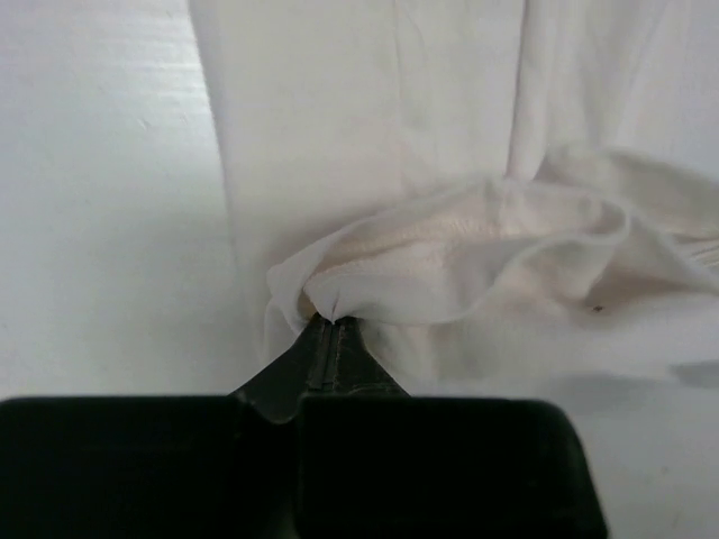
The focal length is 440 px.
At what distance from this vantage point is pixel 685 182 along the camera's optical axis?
206 mm

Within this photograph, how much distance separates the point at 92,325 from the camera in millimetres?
218

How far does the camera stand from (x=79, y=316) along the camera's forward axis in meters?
0.216

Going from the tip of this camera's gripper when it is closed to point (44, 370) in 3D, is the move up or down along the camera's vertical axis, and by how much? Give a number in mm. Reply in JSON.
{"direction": "down", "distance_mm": 32}

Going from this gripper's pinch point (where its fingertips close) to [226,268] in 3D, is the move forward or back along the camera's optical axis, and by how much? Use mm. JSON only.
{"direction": "forward", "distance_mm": 74}

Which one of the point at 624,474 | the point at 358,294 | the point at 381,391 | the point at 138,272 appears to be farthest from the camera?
the point at 624,474

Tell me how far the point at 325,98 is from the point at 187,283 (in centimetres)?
11.4

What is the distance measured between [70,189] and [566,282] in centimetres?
23.2

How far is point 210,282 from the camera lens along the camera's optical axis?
0.734 ft

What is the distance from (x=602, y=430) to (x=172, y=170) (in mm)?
310

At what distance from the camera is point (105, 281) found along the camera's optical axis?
0.703ft

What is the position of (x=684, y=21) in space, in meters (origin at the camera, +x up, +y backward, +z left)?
(0.135, -0.234, -0.179)

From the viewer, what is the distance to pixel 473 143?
0.230 meters

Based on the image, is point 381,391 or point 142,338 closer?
point 381,391

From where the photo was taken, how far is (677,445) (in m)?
0.311

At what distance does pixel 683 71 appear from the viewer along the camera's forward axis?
241 millimetres

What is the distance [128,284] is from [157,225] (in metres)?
0.034

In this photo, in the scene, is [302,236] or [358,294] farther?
[302,236]

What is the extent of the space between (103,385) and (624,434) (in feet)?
1.075

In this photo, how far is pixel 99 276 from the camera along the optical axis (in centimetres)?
21.3

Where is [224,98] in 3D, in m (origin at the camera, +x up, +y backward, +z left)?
(0.082, -0.204, 0.059)

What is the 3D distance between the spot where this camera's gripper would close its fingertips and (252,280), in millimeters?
91

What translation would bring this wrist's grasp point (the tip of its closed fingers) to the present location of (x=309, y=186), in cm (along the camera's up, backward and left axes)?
(6.0, -7.1, 1.5)

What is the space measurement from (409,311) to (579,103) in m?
0.166

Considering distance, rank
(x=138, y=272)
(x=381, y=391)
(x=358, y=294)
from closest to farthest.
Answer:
1. (x=381, y=391)
2. (x=358, y=294)
3. (x=138, y=272)

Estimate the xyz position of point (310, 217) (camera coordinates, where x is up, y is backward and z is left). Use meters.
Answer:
(0.029, -0.224, 0.020)
